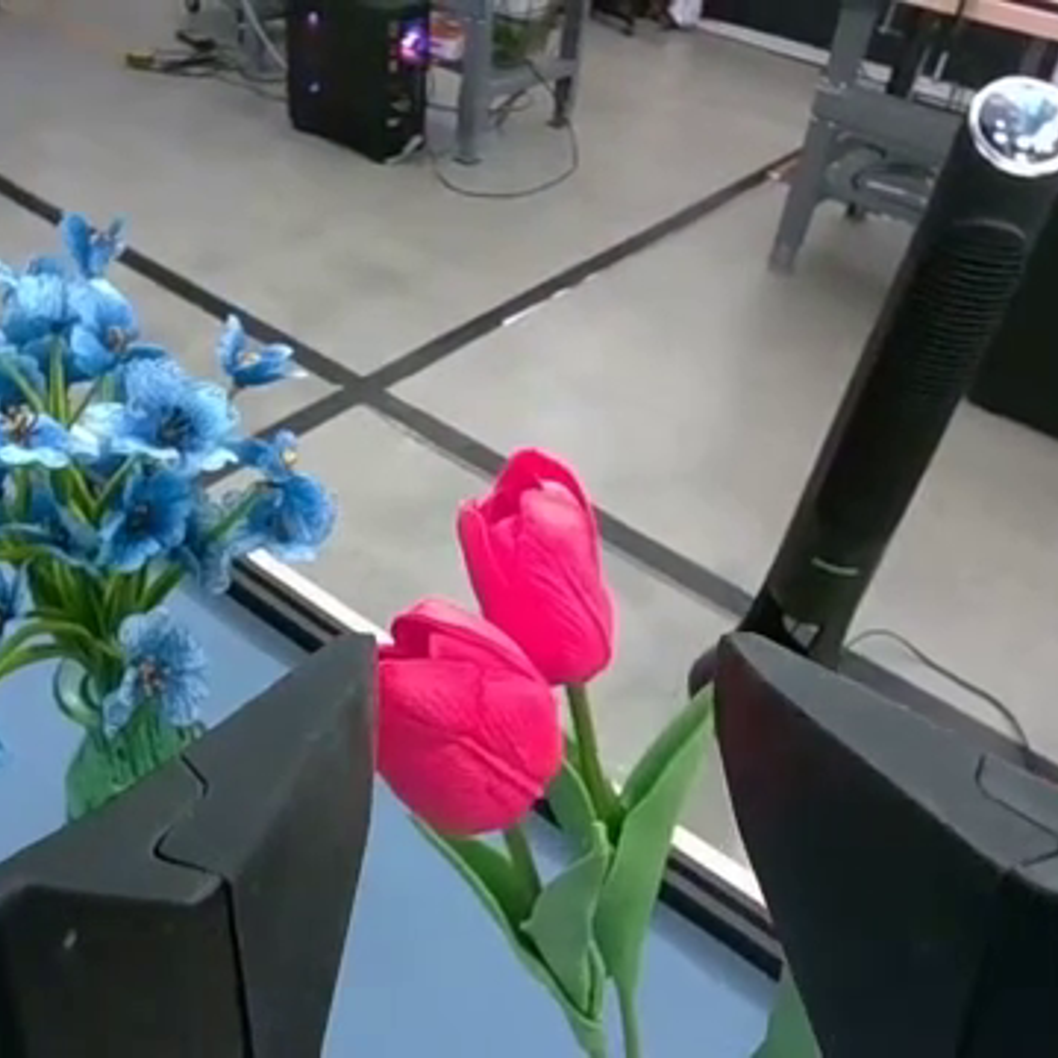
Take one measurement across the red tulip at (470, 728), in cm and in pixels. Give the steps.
True size: about 3.7 cm
Endpoints: (470, 612), (470, 833)
Size in pixels = 833 - 612 = 221 px
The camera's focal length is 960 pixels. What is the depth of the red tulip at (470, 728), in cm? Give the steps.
Distance from the camera = focal length * true size / size in pixels = 960 * 3.7 / 221 = 16.1 cm
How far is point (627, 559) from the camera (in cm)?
192.2
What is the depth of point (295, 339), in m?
2.42
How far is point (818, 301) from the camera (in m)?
2.83
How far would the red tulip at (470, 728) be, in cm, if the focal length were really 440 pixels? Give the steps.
Distance from the camera = focal length * true size / size in pixels = 440 * 3.7 / 221 = 7.4 cm
